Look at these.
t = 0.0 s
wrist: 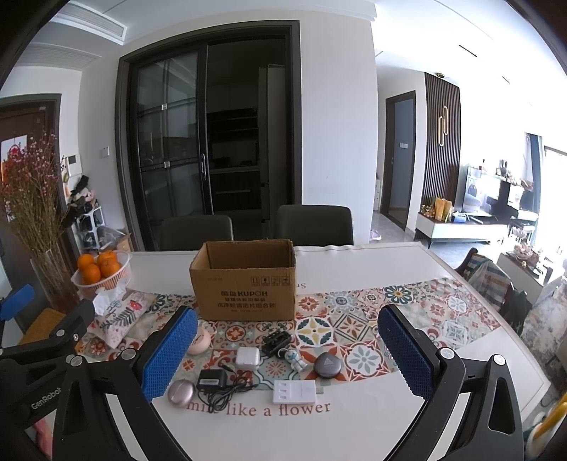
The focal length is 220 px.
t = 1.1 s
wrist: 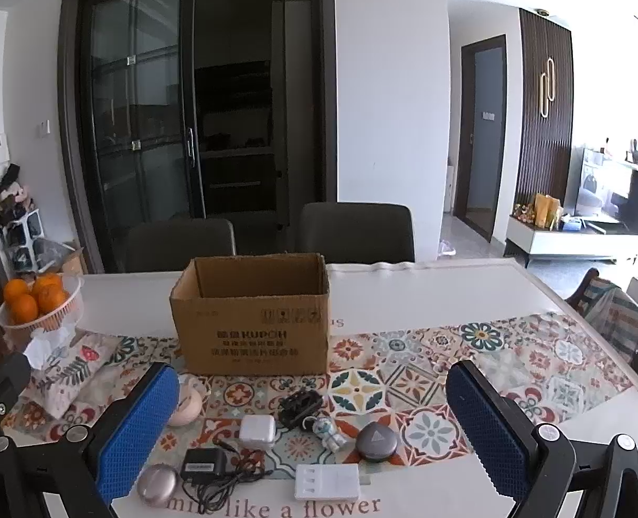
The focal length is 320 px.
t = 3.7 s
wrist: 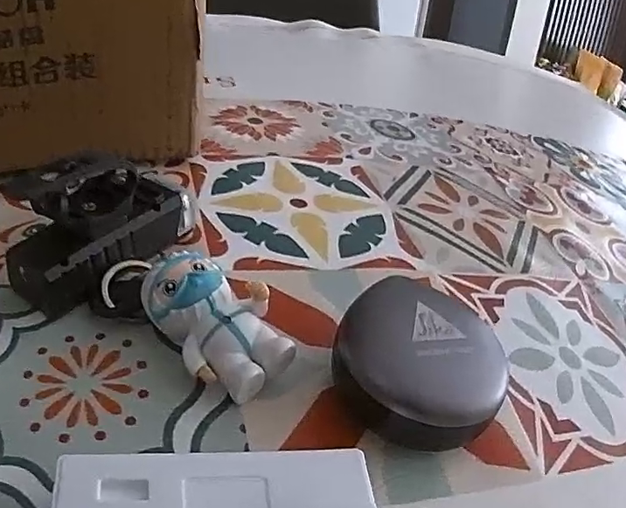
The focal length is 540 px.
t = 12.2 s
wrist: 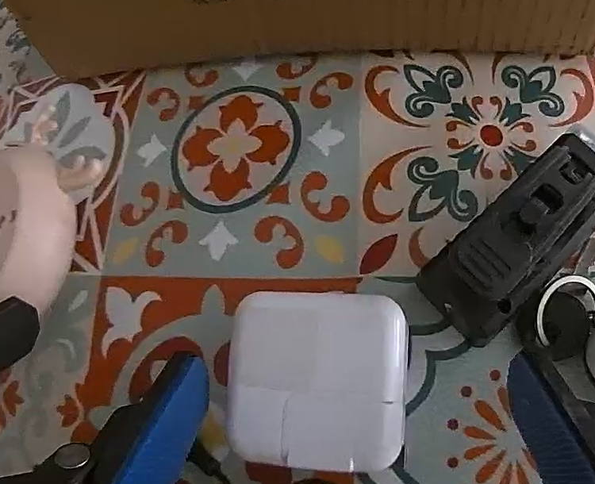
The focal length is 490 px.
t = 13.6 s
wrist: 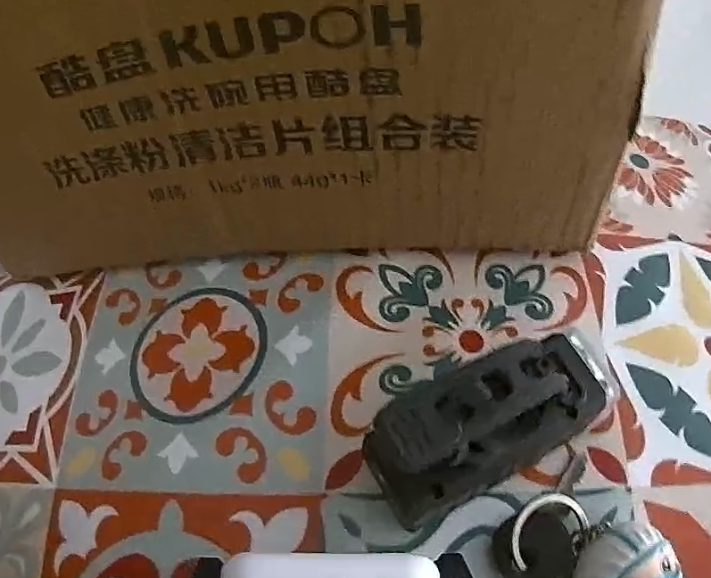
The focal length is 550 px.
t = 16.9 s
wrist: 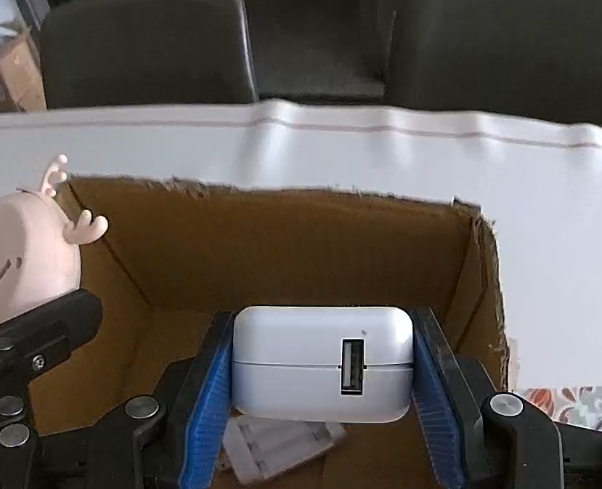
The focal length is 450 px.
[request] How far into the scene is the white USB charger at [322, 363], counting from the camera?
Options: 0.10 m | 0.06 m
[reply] 0.10 m
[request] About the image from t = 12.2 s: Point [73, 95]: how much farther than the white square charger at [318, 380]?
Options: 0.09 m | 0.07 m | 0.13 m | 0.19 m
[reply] 0.09 m
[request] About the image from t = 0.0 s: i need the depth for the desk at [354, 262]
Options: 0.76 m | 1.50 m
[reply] 0.76 m
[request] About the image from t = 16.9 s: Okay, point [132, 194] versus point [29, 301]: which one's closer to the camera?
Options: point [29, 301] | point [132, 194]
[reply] point [29, 301]
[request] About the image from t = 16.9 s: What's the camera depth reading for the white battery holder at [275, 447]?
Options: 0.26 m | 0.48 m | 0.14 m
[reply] 0.26 m
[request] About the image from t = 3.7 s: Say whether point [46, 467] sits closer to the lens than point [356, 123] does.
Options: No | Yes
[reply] Yes
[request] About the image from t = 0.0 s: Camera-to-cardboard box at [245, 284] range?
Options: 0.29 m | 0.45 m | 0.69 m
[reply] 0.45 m
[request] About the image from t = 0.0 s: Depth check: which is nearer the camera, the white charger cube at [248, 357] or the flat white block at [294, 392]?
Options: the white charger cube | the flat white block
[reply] the flat white block
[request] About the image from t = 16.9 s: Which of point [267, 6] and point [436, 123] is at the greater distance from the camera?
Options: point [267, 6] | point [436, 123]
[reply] point [267, 6]
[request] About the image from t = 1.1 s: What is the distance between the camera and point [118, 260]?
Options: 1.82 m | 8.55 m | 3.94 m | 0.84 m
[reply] 1.82 m
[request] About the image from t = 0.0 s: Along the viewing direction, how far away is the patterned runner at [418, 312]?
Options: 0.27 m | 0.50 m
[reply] 0.50 m
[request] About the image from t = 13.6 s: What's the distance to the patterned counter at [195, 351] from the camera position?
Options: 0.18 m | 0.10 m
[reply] 0.18 m
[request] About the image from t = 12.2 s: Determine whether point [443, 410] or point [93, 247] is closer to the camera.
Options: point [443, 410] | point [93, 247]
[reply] point [443, 410]
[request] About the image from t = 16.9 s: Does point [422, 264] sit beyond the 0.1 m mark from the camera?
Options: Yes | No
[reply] Yes
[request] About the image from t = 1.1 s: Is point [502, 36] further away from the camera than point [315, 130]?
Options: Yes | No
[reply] Yes
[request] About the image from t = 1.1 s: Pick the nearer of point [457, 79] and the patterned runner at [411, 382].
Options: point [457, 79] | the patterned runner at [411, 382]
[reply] the patterned runner at [411, 382]
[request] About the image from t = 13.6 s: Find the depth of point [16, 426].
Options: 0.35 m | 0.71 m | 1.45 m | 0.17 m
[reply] 0.17 m
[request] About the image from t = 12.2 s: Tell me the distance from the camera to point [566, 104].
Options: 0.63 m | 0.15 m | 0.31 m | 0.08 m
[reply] 0.15 m
